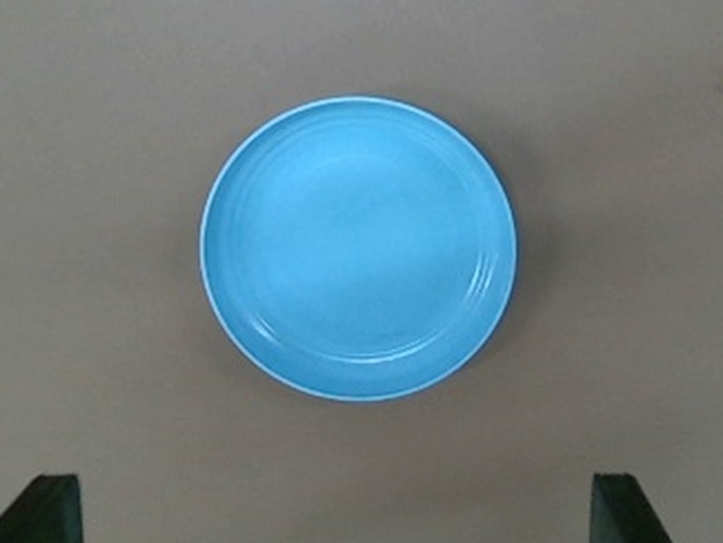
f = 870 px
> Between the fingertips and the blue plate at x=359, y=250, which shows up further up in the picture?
the blue plate at x=359, y=250
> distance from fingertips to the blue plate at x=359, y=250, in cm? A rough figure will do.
40
